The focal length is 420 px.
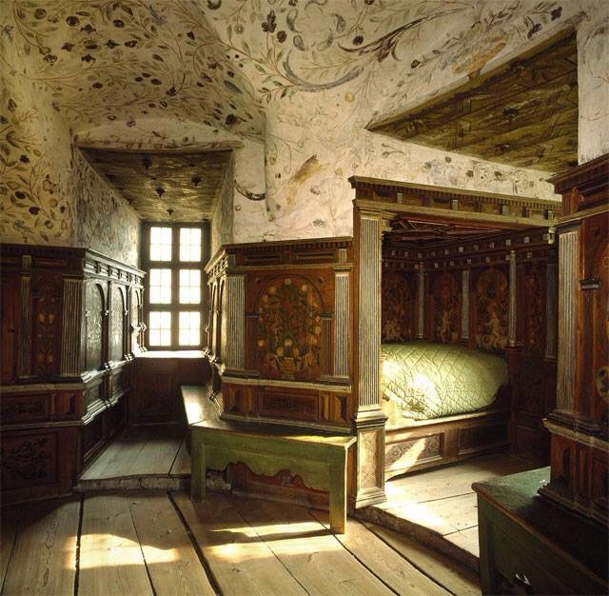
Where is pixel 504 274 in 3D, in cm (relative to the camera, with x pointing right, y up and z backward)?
(254, 30, -532)

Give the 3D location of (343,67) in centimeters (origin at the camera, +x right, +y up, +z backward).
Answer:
(31, 179, -325)

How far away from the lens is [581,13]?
6.56 feet

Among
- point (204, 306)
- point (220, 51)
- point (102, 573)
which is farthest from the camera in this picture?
point (204, 306)

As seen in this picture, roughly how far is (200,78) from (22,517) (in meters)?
3.93

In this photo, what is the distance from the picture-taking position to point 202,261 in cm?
730

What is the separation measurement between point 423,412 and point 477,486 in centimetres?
183

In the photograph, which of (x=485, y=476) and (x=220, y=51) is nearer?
(x=220, y=51)

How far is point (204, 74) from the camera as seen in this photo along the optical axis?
11.7 ft

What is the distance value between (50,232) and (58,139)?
904 mm

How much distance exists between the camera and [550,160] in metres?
3.90

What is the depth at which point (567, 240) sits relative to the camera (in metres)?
2.00

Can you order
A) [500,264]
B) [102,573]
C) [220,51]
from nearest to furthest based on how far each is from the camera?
1. [102,573]
2. [220,51]
3. [500,264]

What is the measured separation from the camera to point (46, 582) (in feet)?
8.44

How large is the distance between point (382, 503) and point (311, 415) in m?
0.88

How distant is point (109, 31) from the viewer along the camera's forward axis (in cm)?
316

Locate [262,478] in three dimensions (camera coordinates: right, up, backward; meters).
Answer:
(-0.37, -1.58, -3.68)

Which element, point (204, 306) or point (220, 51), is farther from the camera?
point (204, 306)

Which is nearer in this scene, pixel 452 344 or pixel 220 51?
pixel 220 51

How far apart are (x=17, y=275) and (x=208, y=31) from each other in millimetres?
2580

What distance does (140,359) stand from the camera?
5668 mm

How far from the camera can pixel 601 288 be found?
6.04 feet

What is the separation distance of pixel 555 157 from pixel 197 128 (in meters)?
3.54
